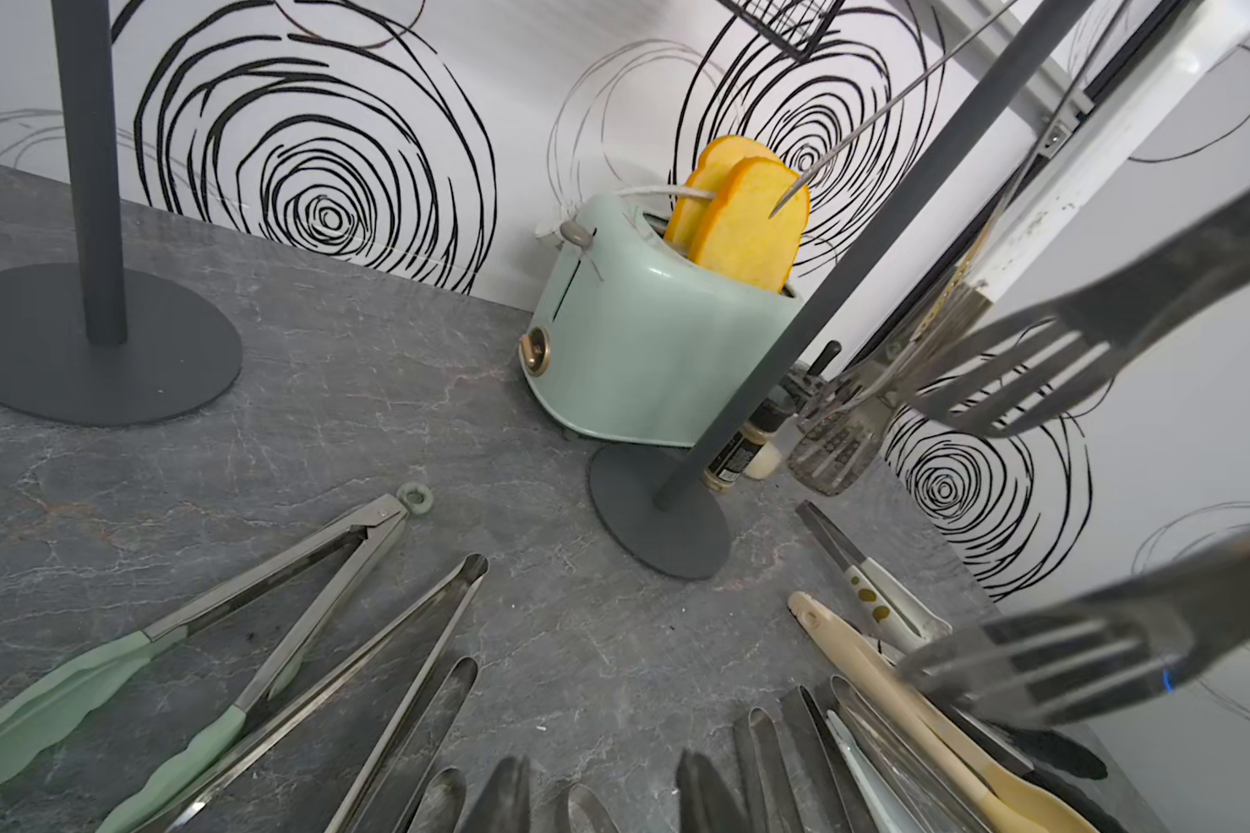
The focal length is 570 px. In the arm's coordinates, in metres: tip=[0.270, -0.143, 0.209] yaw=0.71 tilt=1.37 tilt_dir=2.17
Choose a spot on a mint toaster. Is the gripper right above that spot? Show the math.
Mint toaster: pixel (629, 334)
Where the gripper would land: below the image
Gap right in the image ~ 0.075 m
Gap up in the image ~ 0.340 m
Image right, in the arm's axes = (cos(yaw), sin(yaw)) = (cos(0.71), sin(0.71)) = (0.758, 0.652)
Image up, in the arm's axes = (-sin(yaw), cos(yaw)) = (-0.652, 0.758)
Move = gap right * image right + gap up * image up = 0.075 * (0.758, 0.652) + 0.340 * (-0.652, 0.758) = (-0.165, 0.307) m
New position = tip + move = (0.270, -0.143) + (-0.165, 0.307) = (0.105, 0.164) m
Length of the move = sqrt((-0.165)**2 + 0.307**2) = 0.349 m
Lined up (within 0.02 m)? 0.349 >= 0.02, so no
